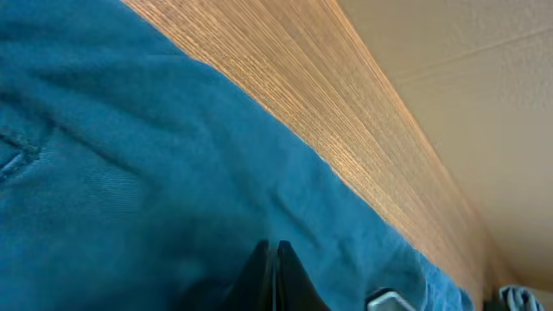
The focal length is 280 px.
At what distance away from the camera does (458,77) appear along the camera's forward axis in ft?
1.02

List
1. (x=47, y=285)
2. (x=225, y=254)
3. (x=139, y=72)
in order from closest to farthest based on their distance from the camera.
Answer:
(x=47, y=285) < (x=139, y=72) < (x=225, y=254)

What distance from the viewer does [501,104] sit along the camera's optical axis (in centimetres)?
31.9

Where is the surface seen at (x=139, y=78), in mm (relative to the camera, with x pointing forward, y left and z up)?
(139, 69, 39)

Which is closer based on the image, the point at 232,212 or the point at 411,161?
the point at 232,212

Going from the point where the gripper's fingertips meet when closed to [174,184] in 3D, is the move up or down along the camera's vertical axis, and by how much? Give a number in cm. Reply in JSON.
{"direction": "up", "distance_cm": 1.9}

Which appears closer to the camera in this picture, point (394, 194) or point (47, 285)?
point (47, 285)

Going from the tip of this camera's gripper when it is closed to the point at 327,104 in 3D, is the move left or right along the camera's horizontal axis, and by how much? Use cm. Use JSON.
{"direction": "right", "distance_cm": 4.7}

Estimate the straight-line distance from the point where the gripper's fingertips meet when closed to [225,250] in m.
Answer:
0.07

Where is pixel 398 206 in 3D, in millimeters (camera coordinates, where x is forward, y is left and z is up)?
(317, -138, -57)

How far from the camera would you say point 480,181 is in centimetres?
44.7

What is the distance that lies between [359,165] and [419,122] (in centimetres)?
17.2

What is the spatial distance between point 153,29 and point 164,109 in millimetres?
45

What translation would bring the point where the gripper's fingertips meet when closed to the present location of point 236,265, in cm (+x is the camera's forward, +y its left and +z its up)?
(6.8, 2.3, -3.0)

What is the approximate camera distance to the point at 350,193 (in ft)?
0.79

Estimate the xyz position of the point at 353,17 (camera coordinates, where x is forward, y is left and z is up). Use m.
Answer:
(0.298, -0.082, 0.149)

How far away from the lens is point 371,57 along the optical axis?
1.071 feet

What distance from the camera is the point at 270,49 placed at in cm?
21.5

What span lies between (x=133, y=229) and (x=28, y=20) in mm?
100

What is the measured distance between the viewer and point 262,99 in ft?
0.66

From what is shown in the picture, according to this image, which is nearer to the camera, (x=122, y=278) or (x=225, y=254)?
(x=122, y=278)

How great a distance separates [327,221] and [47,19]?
0.20m

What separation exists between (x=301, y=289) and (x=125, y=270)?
4.06 inches

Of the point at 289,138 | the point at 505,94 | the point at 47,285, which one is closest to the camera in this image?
the point at 47,285

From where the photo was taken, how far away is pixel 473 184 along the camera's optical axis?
460 mm

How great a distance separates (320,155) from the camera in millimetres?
236

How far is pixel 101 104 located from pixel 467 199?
562 mm
